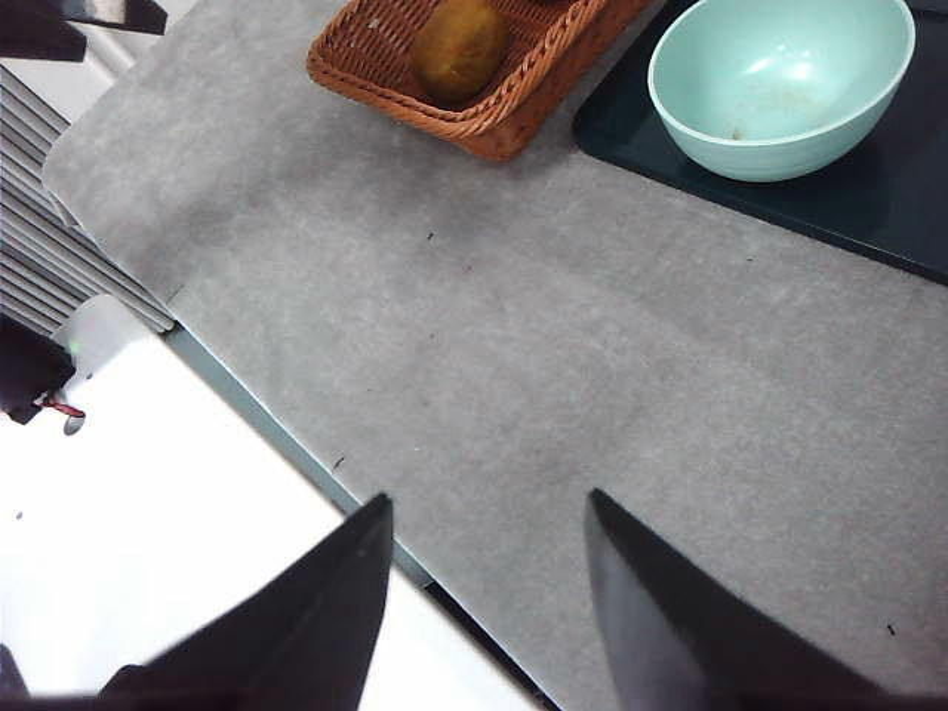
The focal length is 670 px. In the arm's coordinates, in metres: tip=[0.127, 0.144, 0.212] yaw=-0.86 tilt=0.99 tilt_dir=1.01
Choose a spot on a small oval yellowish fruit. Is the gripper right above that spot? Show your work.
Small oval yellowish fruit: pixel (459, 48)
Where the gripper would land: (673, 658)
Gap right in the image ~ -0.076 m
Gap up in the image ~ 0.358 m
Image right, in the arm's axes = (cos(yaw), sin(yaw)) = (cos(-0.86), sin(-0.86)) = (0.652, -0.758)
Image up, in the arm's axes = (-sin(yaw), cos(yaw)) = (0.758, 0.652)
Move = gap right * image right + gap up * image up = -0.076 * (0.652, -0.758) + 0.358 * (0.758, 0.652) = (0.222, 0.291) m
Goal = tip + move = (0.127, 0.144) + (0.222, 0.291) = (0.349, 0.435) m
Length of the move = sqrt(0.222**2 + 0.291**2) = 0.366 m
Lined up (within 0.02 m)? 0.366 >= 0.02, so no
